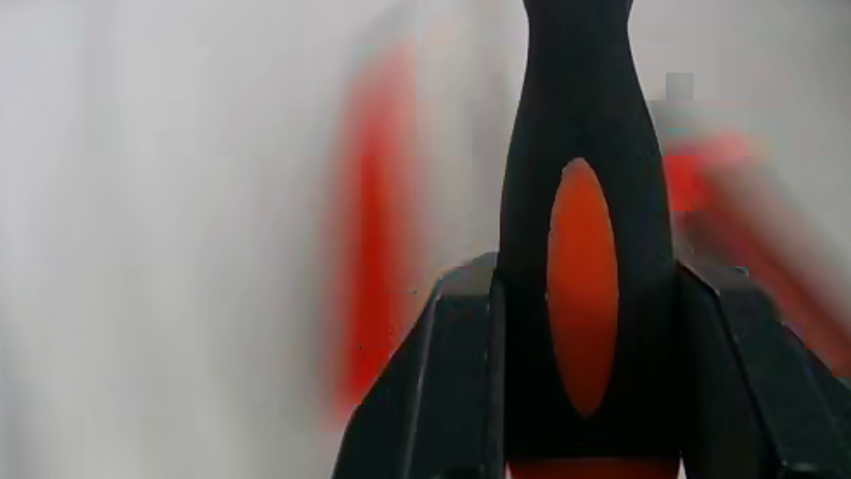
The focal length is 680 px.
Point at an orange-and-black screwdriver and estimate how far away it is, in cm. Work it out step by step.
Location: (583, 256)
Edges: (506, 181), (664, 179)
Span in the image = √((664 − 506)² + (181 − 179)²) = 158 px
Actual span ≈ 1.9 cm
Distance = focal length × actual span / span in the image = 680 × 1.9 / 158 = 8.2 cm
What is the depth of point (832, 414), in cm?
6.1
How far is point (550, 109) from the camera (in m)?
0.09
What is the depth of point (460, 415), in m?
0.06
